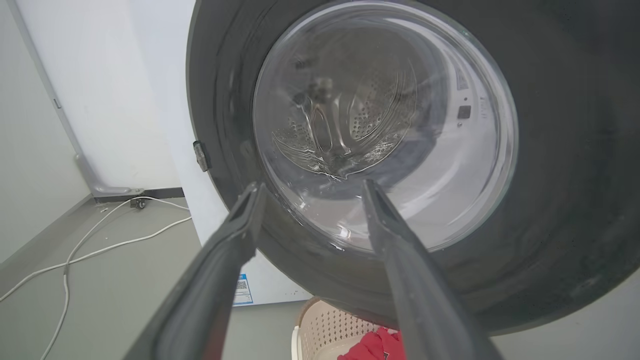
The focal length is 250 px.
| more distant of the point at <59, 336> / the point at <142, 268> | The point at <142, 268>. |
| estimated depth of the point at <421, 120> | 17.6 inches. |
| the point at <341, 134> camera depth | 18.7 inches. |
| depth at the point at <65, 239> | 35.4 inches. |
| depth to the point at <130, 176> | 41.3 inches. |
